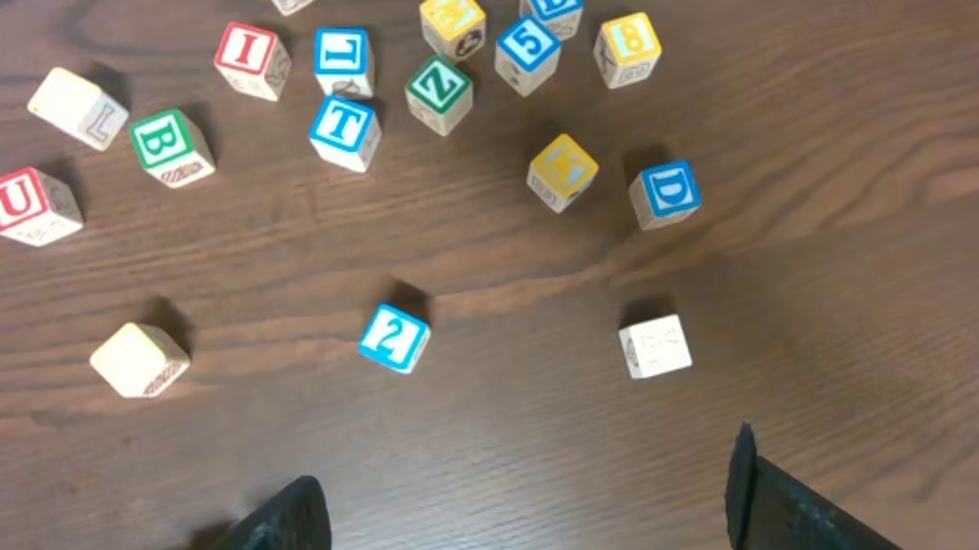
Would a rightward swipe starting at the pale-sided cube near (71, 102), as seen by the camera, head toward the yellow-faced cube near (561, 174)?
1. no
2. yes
2
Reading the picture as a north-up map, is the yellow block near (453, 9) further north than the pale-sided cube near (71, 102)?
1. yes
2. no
1
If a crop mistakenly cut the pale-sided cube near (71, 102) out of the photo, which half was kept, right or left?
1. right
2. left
1
